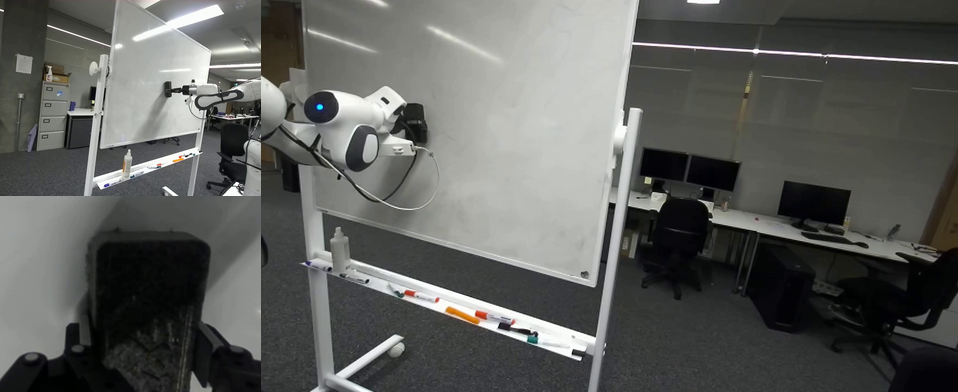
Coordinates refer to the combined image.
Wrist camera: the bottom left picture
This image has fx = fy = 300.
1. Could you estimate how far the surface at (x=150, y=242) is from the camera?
about 12.6 centimetres
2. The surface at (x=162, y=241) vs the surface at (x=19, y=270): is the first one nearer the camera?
yes
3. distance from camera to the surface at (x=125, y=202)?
about 15.4 centimetres
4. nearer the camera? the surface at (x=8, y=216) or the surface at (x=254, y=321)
the surface at (x=8, y=216)
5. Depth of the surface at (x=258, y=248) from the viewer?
about 17.5 centimetres
